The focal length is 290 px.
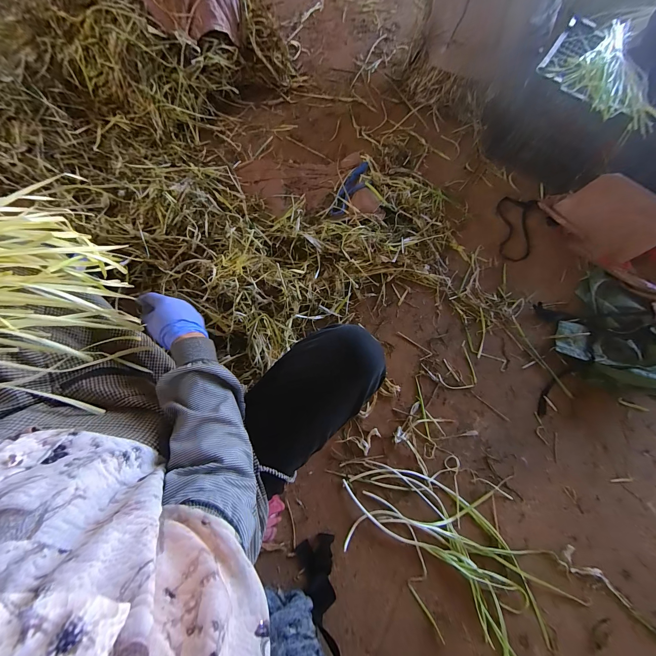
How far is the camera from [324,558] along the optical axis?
64.5cm

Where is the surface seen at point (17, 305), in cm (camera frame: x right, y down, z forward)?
(-41.9, -3.0, 39.0)

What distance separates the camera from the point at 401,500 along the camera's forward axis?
0.700m

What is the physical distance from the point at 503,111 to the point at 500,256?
0.628 m

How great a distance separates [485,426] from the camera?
775 mm

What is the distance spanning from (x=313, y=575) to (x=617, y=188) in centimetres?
143.8

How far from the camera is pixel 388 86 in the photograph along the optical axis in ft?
4.195

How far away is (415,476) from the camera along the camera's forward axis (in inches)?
28.18

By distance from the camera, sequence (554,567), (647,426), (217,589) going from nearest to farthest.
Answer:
(217,589), (554,567), (647,426)

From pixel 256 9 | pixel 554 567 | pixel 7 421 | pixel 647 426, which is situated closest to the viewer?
pixel 7 421

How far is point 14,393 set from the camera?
0.376m

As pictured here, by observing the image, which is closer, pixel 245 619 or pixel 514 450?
pixel 245 619

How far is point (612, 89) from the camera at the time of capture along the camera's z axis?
87.9cm

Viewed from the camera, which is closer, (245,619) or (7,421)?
(245,619)

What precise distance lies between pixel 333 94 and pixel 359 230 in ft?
2.568

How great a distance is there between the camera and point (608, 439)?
0.782 metres

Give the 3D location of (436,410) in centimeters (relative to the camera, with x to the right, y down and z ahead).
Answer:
(29.3, 22.3, 78.0)

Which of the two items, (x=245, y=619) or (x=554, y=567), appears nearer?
(x=245, y=619)

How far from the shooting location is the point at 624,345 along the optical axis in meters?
0.825

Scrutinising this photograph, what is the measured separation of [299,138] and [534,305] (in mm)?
1041

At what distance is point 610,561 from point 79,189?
5.695ft

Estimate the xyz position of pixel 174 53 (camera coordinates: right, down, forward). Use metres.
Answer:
(-0.499, -0.893, 0.941)

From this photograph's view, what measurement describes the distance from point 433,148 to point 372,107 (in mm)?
327
